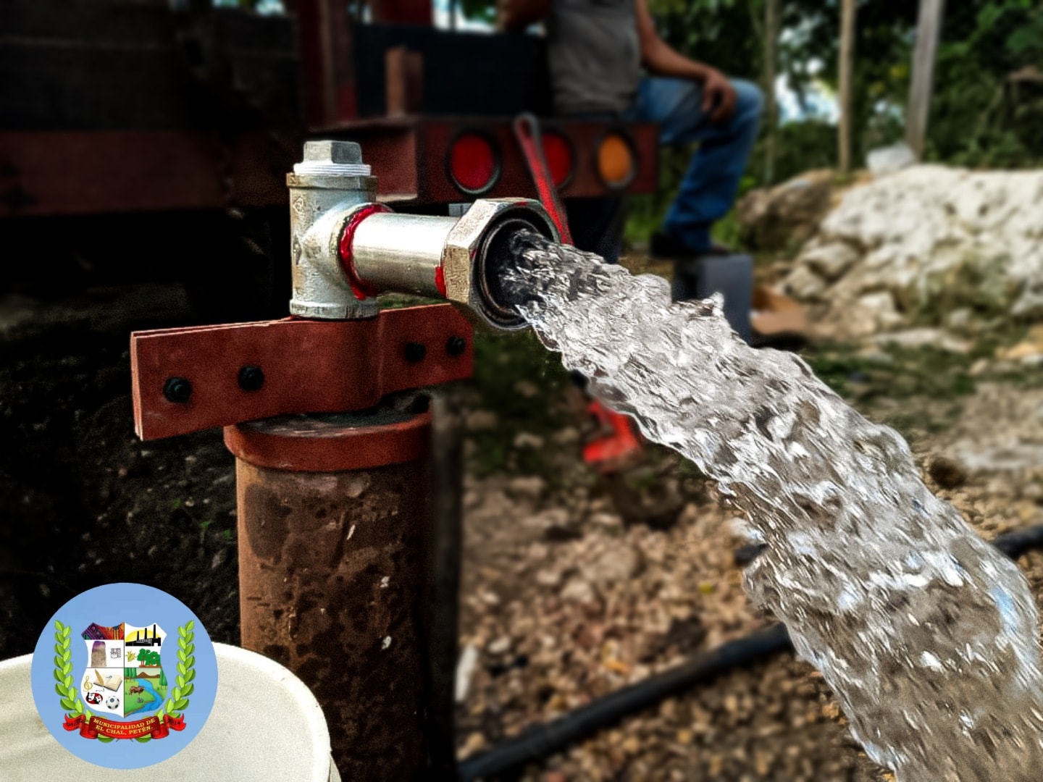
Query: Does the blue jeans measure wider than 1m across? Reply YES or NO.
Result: NO
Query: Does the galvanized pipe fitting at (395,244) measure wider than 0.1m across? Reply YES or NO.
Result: YES
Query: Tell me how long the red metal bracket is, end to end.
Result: 0.34m
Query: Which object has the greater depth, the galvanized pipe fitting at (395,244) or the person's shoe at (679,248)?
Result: the person's shoe
